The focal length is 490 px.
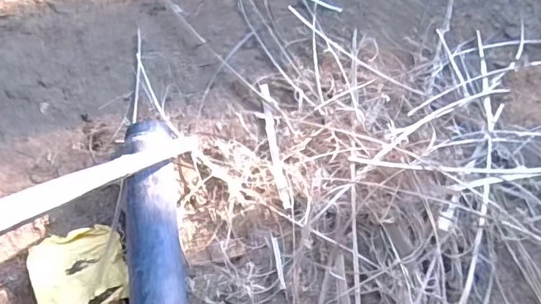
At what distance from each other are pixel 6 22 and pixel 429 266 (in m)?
1.19

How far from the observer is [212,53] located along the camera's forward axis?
1.23 meters

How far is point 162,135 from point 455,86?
67.5 centimetres

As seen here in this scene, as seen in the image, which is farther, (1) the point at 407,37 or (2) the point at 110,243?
(1) the point at 407,37

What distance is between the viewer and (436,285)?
2.742 ft

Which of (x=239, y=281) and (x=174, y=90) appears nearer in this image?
(x=239, y=281)

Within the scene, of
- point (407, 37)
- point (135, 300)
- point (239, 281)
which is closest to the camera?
point (135, 300)

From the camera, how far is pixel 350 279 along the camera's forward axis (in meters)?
0.85

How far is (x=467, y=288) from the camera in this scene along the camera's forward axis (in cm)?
86.1

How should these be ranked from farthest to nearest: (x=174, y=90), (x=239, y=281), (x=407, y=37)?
(x=407, y=37) > (x=174, y=90) > (x=239, y=281)

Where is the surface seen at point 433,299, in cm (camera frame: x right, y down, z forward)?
(27.2, 24.7, 83.0)

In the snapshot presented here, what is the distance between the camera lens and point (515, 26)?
1.38 m

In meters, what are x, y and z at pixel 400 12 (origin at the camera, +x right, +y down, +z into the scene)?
(0.364, -0.391, 1.383)

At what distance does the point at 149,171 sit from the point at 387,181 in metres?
0.44

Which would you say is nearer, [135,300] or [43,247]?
[135,300]

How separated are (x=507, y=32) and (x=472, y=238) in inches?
28.60

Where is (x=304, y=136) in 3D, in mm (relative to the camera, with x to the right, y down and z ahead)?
(70, -32, 1036)

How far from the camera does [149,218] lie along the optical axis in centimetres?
83.2

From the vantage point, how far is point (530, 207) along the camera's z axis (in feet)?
3.14

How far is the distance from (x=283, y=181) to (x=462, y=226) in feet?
1.10

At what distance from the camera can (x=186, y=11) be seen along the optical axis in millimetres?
1312

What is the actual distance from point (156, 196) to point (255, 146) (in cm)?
25.9

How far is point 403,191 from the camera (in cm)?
93.0
